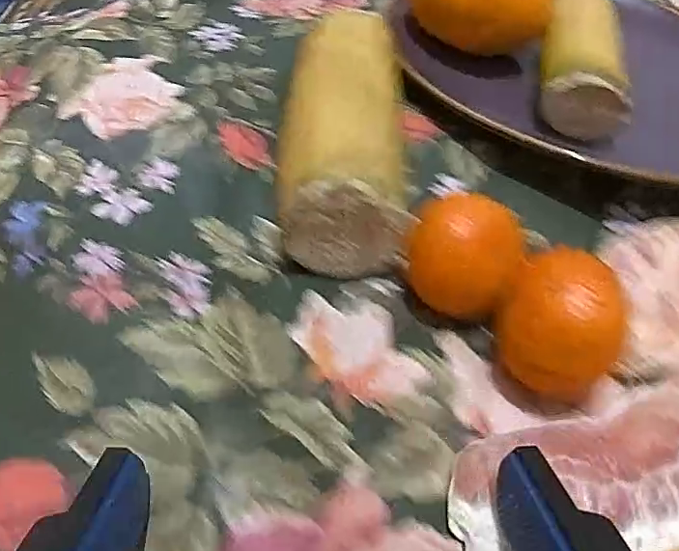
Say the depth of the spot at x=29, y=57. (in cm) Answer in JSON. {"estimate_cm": 21.5}
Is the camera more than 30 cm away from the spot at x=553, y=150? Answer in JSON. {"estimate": false}
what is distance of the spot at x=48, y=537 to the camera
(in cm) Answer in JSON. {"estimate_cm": 7.8}
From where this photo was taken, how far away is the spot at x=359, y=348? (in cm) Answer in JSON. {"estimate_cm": 15.0}
